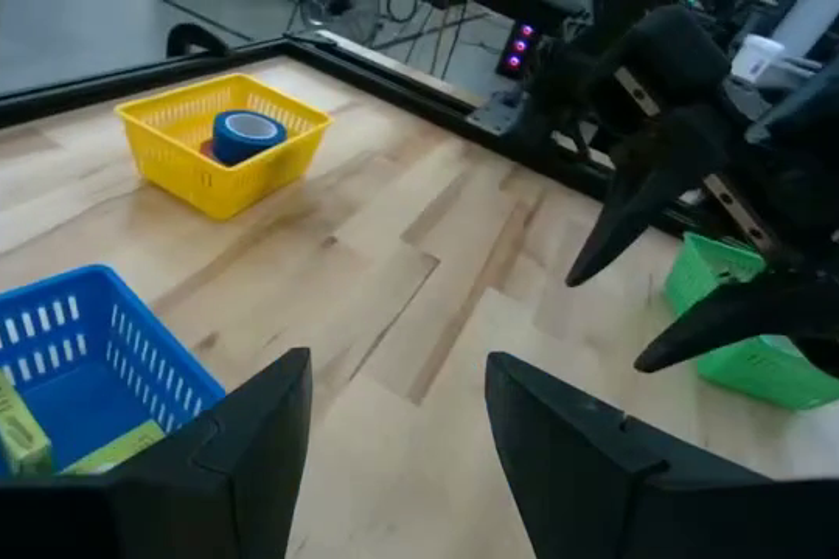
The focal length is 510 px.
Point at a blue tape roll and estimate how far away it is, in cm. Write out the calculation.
Location: (241, 132)
Edges: (213, 138), (285, 138)
Apparent span = 285 − 213 = 72 px
Physical span ≈ 6.1 cm
Depth = focal length × physical span / apparent span = 510 × 6.1 / 72 = 43.2 cm
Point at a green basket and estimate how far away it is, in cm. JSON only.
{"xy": [757, 370], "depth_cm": 40.8}
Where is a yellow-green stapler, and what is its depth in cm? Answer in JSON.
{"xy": [8, 420], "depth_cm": 22.1}
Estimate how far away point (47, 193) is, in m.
0.41
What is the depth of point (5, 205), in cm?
38.9
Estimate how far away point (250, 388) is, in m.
0.09
